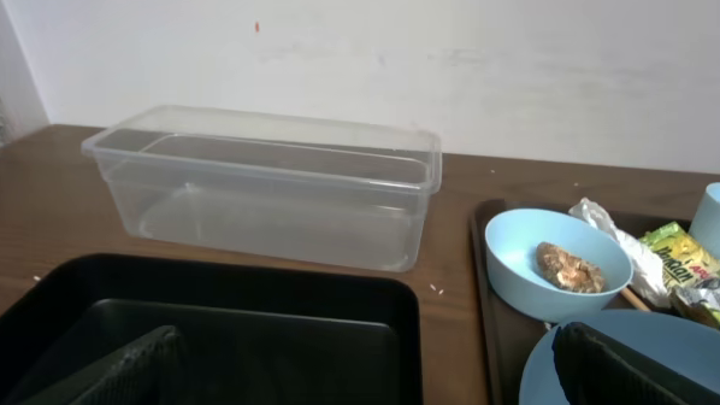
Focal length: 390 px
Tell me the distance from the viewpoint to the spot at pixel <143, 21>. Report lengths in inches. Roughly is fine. ~22in
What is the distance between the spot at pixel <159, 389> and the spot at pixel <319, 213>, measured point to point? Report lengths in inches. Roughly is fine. ~10in
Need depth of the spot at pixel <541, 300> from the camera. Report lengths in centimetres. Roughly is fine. ~30cm
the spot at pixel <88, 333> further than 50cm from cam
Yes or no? no
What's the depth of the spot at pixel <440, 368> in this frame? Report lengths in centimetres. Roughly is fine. ~28cm
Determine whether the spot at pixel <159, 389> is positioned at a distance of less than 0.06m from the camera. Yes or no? no
